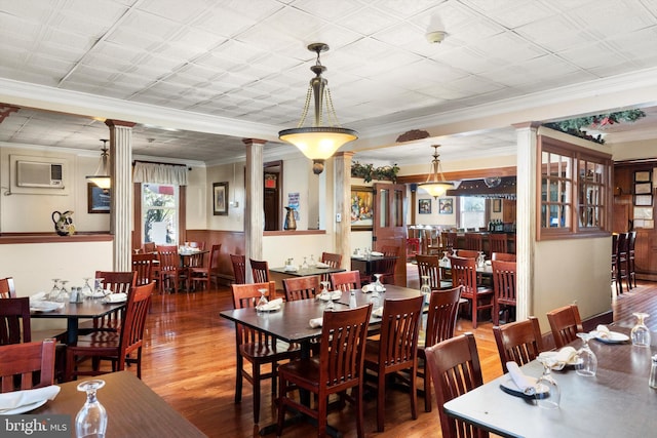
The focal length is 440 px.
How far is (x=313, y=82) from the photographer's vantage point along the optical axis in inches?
131

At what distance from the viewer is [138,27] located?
10.1ft

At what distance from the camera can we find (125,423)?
1.41m

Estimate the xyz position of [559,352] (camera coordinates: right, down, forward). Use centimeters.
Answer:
(105, 60, 198)

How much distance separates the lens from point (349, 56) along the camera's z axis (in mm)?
3604

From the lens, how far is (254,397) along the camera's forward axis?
2977mm

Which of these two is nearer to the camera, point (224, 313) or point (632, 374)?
point (632, 374)

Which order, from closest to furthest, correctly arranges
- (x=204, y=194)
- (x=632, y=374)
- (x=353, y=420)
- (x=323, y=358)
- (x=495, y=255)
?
(x=632, y=374) < (x=323, y=358) < (x=353, y=420) < (x=495, y=255) < (x=204, y=194)

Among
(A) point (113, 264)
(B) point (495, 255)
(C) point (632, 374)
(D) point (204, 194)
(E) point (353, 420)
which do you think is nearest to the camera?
(C) point (632, 374)

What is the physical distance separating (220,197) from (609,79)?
735cm

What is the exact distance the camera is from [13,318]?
2.91m

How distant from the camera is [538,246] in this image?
15.7 feet

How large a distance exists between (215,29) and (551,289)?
14.6 ft

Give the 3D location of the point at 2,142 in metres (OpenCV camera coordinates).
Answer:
(-5.43, -1.28, 7.27)

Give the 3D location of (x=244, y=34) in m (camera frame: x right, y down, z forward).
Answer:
(-0.61, -1.35, 3.18)

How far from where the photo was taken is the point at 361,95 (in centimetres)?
472

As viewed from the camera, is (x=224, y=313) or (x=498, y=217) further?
(x=498, y=217)

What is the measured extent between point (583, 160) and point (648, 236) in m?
4.87

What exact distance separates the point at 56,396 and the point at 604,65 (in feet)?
14.6

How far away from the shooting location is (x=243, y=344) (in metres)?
3.34

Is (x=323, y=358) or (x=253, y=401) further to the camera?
(x=253, y=401)

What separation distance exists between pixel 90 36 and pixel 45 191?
18.6ft

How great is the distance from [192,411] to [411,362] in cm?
159
